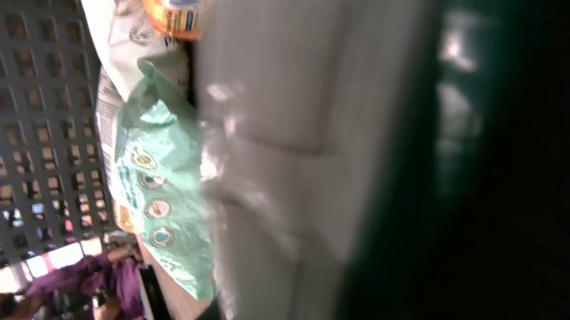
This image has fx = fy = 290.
depth from camera for the spot at pixel 253,171
Use inches. -> approximately 5.3in
depth check: the spot at pixel 354,37 beyond the spot at pixel 71,183? Answer yes or no. -> no
is the spot at pixel 41,82 further away than 30in from cam
Answer yes or no. -> no
How far would I have to move to get from the spot at pixel 330,144 to the spot at pixel 41,82 in a straight line? Use inches. -> approximately 14.1in
closer to camera: the spot at pixel 330,144 or the spot at pixel 80,125? -> the spot at pixel 330,144
Could you estimate how far the spot at pixel 182,244 is from the camera? Use inches. -> approximately 6.2in
Measure the straight-line distance from the spot at pixel 354,37 to the spot at pixel 71,183. Use inches. -> approximately 16.4in
